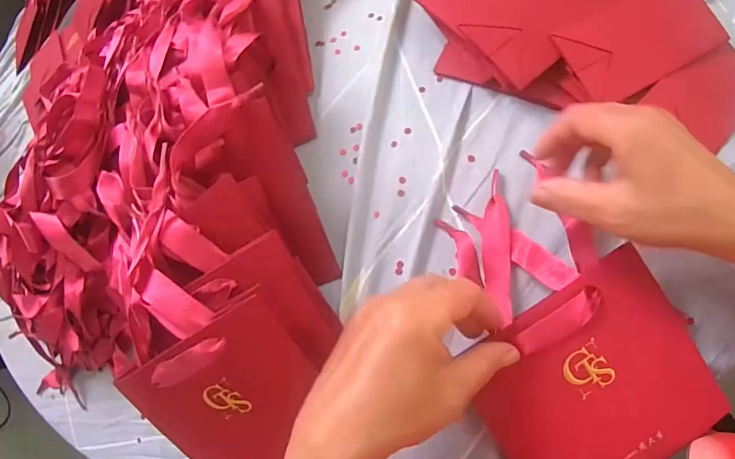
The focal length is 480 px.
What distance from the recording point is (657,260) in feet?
0.93

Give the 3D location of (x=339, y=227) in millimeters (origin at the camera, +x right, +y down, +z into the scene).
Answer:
(-21, -2, 347)

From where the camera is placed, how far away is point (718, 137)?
27.9cm

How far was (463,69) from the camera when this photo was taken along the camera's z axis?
0.35 metres

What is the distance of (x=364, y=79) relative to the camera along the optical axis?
0.39m

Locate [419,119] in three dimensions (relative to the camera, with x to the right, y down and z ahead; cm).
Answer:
(3.8, -8.4, 35.7)

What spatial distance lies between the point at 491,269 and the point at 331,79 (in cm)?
21.4

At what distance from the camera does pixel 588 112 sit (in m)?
0.23

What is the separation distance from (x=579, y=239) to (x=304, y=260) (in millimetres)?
184

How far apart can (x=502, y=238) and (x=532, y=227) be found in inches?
1.01

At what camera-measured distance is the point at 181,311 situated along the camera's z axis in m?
0.27

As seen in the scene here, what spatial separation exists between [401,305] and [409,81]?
0.22 meters

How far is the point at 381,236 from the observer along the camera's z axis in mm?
341

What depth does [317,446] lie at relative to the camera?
0.684 feet

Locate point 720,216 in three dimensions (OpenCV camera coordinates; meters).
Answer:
(0.169, -0.008, 0.184)

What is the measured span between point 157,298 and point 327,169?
164 mm

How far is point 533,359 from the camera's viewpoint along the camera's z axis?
0.26 m
